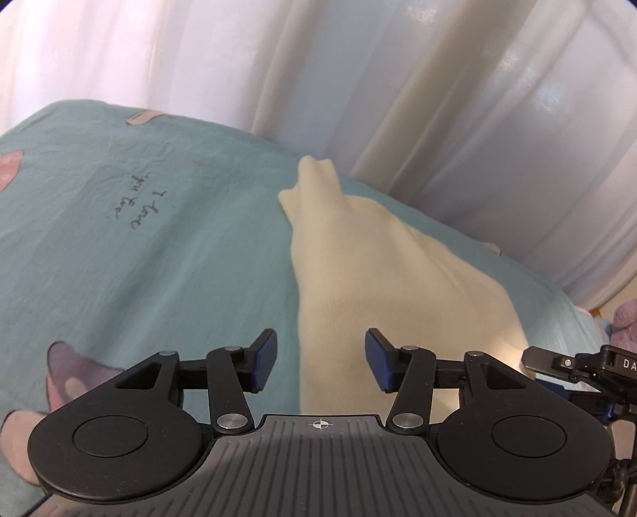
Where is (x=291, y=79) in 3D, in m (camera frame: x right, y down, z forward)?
(-0.041, -0.258, 0.368)

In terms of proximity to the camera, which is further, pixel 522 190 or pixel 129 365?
pixel 522 190

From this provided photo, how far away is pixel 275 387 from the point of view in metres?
0.188

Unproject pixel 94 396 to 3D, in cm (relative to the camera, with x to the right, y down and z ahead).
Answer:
(-6.0, 3.6, 5.7)

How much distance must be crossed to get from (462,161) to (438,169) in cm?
4.6

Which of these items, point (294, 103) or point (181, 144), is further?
point (294, 103)

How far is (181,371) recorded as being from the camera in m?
0.086

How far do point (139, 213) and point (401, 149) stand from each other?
1.173 feet

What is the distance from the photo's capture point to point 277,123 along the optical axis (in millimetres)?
417

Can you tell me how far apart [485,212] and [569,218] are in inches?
9.04

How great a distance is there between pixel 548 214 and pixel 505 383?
615 millimetres

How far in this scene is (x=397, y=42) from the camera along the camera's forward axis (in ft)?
1.043

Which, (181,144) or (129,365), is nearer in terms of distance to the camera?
(129,365)

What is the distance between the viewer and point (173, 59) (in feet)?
1.107

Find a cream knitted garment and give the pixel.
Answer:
(358, 270)

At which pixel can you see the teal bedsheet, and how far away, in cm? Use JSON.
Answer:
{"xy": [159, 246], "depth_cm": 22.5}

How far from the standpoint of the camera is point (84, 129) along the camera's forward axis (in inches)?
11.41

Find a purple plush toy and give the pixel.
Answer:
(625, 322)

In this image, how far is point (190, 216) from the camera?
0.261m

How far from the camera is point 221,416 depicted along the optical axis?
62 millimetres
